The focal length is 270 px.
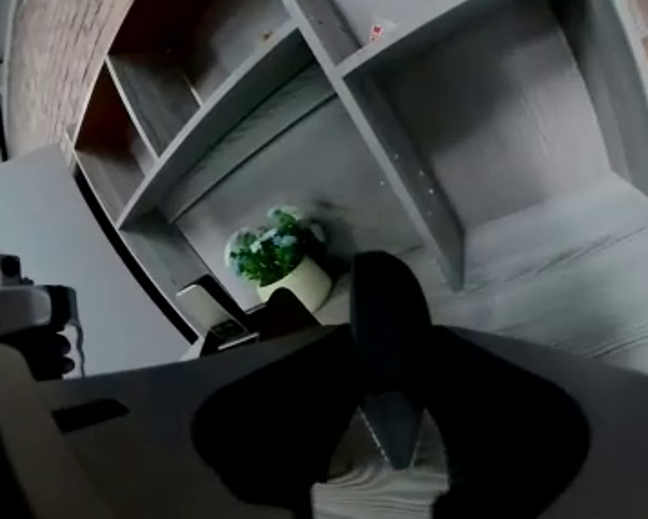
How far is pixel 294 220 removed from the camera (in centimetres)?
46.0

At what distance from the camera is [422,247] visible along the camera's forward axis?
431mm

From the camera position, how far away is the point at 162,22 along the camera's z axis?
0.326m

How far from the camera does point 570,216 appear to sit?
0.245 m

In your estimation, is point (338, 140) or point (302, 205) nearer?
point (338, 140)

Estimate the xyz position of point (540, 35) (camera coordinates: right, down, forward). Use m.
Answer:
(0.244, -0.255, 0.185)

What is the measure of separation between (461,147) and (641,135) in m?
0.219

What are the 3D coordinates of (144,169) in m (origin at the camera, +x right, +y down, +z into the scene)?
(-0.467, -0.203, 0.646)

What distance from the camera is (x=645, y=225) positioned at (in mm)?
157

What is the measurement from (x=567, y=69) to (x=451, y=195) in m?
0.236

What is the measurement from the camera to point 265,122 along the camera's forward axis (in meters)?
0.399

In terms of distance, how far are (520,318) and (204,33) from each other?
0.612m

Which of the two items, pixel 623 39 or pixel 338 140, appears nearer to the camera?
pixel 623 39

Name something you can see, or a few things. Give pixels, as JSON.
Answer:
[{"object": "remote", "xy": [391, 303]}]

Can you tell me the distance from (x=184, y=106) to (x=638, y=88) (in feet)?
2.051

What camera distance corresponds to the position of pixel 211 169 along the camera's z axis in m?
0.508

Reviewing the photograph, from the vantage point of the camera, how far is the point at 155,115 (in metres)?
0.386
